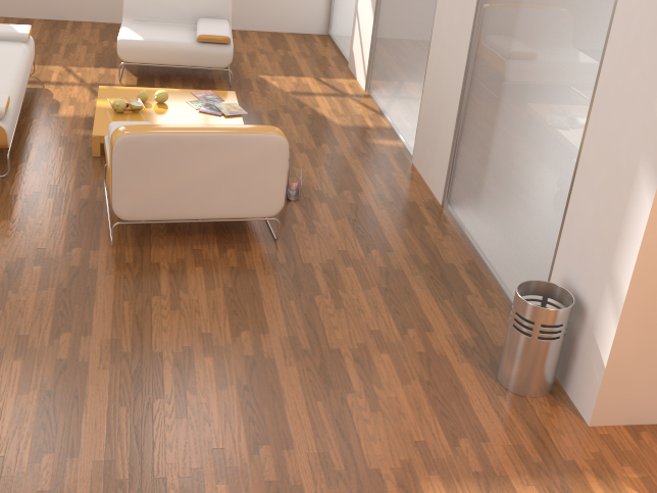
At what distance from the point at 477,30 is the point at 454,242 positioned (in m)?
1.22

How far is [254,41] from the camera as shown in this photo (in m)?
8.69

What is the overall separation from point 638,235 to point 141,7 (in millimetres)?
5276

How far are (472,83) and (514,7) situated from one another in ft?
2.16

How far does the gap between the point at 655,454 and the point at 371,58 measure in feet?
15.0

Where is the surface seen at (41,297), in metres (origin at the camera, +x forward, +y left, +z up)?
(4.27, 1.36, -0.24)

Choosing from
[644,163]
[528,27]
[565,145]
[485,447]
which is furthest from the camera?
[528,27]

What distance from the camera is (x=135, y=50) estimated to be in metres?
7.07

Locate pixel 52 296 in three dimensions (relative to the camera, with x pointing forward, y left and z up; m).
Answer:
(4.29, 1.31, -0.24)

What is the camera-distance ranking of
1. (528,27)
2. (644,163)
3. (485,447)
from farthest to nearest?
(528,27) → (485,447) → (644,163)

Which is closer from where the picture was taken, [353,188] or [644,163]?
[644,163]

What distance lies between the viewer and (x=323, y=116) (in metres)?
6.95

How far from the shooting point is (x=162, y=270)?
181 inches

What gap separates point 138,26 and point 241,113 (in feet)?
5.53

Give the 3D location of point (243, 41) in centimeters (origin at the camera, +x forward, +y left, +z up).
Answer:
(864, 82, 197)

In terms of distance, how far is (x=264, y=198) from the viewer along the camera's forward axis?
4.83 metres

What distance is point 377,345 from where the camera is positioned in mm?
4211

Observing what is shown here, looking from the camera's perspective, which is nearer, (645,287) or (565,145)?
(645,287)

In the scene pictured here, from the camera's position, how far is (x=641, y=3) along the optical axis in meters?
3.43

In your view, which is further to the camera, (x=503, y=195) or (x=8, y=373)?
(x=503, y=195)

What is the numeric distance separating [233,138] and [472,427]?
1901mm

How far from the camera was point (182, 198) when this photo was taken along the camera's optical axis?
4.70 m

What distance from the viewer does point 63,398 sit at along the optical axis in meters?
3.63
